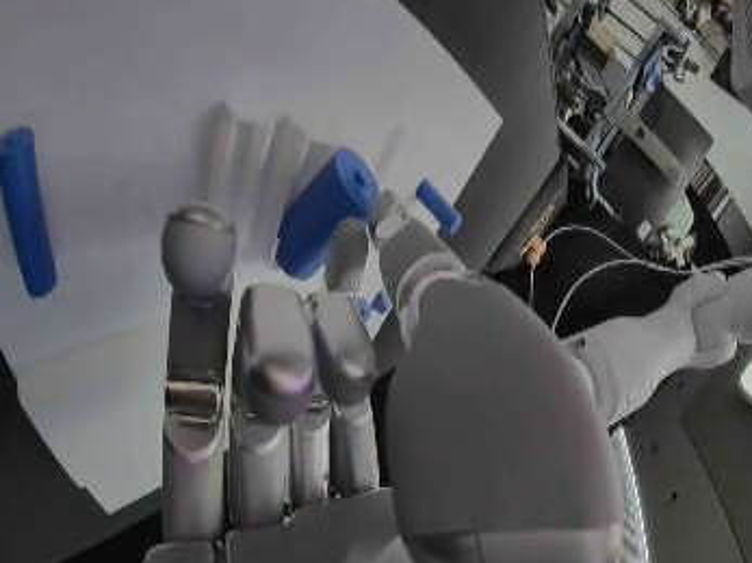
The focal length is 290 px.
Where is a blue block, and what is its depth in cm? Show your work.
Pixel: (328, 215)
Opposite edges: (281, 265), (369, 167)
Apparent size = √((369 − 281)² + (265 − 167)²) = 132 px
Physical size ≈ 6.3 cm
Depth = focal length × physical size / apparent size = 290 × 6.3 / 132 = 13.8 cm
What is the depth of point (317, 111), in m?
0.129
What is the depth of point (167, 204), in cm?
10.7
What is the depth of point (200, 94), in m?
0.088
